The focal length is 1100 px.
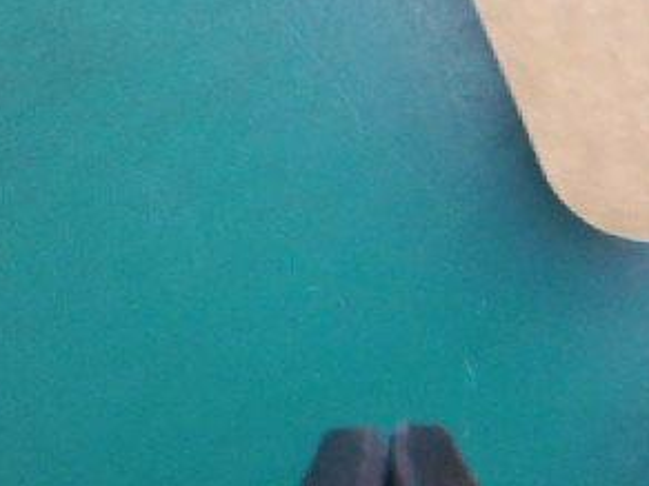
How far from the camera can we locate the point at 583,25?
21.5cm

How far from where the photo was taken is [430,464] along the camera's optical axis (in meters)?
0.11

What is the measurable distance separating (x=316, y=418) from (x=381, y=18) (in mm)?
87

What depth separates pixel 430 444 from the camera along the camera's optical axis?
0.365 ft

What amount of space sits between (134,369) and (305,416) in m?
0.04

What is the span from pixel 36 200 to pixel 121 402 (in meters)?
0.05

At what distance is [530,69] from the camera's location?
0.22 metres

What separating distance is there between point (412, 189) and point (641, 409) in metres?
0.07

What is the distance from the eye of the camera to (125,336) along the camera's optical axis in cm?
24.8

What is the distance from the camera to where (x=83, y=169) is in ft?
0.81

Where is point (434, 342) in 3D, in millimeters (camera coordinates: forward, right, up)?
(233, 23, -21)

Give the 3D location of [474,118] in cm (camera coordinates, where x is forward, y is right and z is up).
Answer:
(22.7, 3.1, 2.6)

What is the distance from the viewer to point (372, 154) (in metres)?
0.23

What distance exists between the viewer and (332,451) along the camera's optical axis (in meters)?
0.11

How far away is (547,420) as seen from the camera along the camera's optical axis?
0.753 ft

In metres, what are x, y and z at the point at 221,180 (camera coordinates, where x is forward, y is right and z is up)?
(0.240, -0.022, 0.014)

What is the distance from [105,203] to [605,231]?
10.9 cm

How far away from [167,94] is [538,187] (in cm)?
8.3
